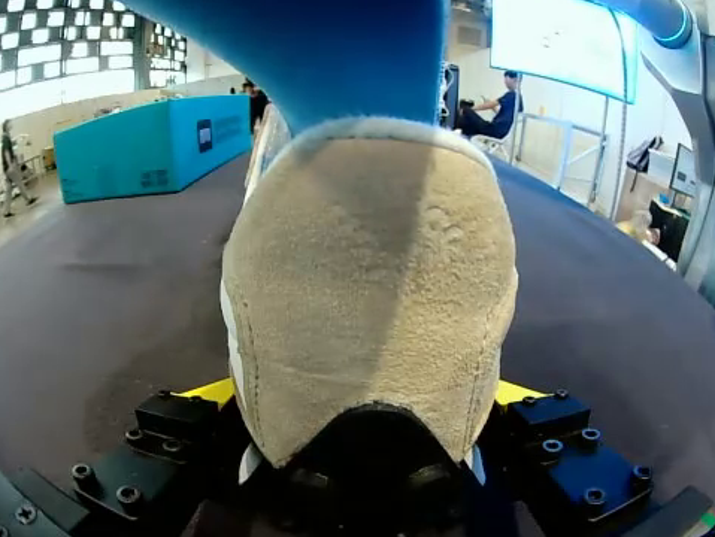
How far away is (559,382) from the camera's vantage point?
13.7cm

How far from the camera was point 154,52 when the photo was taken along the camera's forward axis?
4167 mm

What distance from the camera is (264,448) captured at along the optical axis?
0.07m

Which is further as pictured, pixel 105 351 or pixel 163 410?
pixel 105 351

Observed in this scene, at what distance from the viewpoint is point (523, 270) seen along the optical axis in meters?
0.24

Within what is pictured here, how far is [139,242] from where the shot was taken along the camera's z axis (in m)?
0.27

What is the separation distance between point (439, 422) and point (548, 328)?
153 mm

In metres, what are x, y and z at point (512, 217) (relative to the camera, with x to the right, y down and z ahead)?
(0.190, -0.062, 0.350)

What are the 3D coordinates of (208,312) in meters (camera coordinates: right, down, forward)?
(-0.095, 0.029, 0.185)

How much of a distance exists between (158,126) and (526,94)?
4.19m

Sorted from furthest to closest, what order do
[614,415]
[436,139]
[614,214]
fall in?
[614,214]
[614,415]
[436,139]

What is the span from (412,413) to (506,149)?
3.98 m

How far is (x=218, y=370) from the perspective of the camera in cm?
14.5

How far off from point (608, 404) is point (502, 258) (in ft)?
0.46

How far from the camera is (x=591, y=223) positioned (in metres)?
0.36

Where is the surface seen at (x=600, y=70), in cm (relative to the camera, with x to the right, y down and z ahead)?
(144.0, -116.1, 116.5)

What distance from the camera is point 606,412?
11.4 centimetres

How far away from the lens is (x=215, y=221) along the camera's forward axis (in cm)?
31.0

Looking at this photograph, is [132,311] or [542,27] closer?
[132,311]

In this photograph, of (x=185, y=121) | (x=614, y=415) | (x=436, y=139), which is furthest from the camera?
(x=185, y=121)

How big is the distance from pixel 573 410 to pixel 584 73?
2131 mm

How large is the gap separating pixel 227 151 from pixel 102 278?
1.430ft

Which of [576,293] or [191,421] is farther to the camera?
[576,293]
